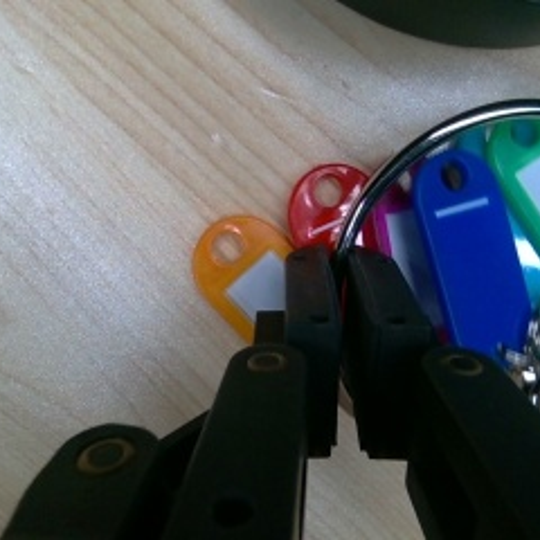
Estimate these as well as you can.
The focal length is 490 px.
Query: Does the blue tag located at x=475, y=239 have to move left or right to be centred horizontally in the picture?
Result: Left.
Query: In terms of the image's left and right, which way does the red tag located at x=327, y=203 go to reach the blue tag located at x=475, y=239?
Result: Right.
Query: To move the blue tag located at x=475, y=239 onto the spot where the orange tag located at x=241, y=275 is, which way and how far in camera left/right, up/down and forward/back?
Result: Left: 2.0 inches, down: 0.3 inches, forward: 0.1 inches.
